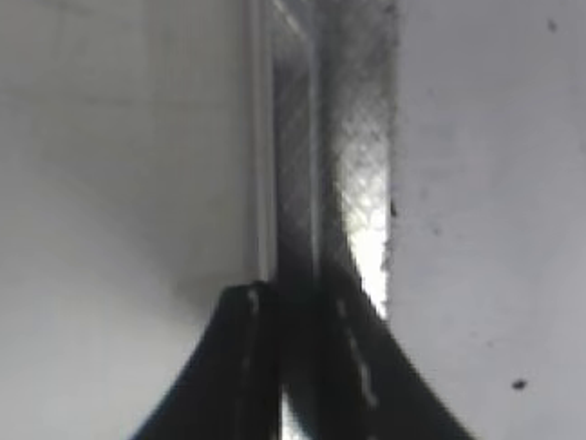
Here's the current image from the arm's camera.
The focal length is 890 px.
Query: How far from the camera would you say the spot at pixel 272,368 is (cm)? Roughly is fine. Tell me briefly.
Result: Roughly 10 cm.
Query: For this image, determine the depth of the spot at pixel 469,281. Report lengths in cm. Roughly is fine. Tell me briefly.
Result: About 12 cm.
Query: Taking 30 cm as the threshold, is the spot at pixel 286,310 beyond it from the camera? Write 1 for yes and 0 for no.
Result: 0
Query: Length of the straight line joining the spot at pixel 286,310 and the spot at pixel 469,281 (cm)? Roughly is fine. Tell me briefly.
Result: Best guess: 3 cm.
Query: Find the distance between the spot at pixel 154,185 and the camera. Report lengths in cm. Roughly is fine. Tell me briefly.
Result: Close to 12 cm.
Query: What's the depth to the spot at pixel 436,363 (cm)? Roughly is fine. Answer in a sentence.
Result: The spot at pixel 436,363 sits about 13 cm away.
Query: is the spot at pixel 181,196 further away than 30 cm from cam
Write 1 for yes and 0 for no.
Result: 0
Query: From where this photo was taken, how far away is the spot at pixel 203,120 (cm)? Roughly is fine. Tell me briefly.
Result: 11 cm or so.
